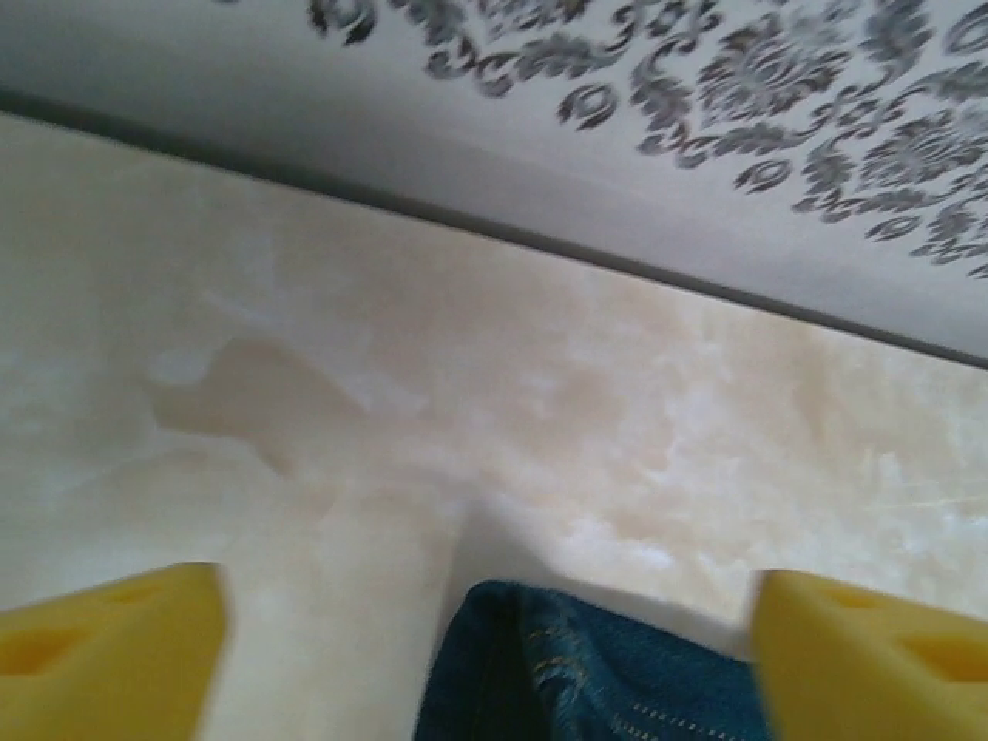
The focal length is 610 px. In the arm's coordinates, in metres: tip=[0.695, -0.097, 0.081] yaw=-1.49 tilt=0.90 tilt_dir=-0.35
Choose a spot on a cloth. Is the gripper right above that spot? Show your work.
Cloth: at (605, 683)
Where the gripper would land: (381, 594)
Error right in the picture ≈ 0.052 m
Error up in the picture ≈ -0.019 m
Picture right, in the arm's axes = (cos(yaw), sin(yaw)) = (cos(-1.49), sin(-1.49)) = (0.081, -0.997)
Picture up, in the arm's axes = (-sin(yaw), cos(yaw)) = (0.997, 0.081)
Move = error right × picture right + error up × picture up = 0.052 × (0.081, -0.997) + (-0.019) × (0.997, 0.081) = (-0.015, -0.053) m
New position = tip + move = (0.695, -0.097) + (-0.015, -0.053) = (0.680, -0.150) m
Distance to move = √((-0.015)² + (-0.053)²) = 0.055 m
Lined up (within 0.02 m)? 0.055 ≥ 0.02, so no
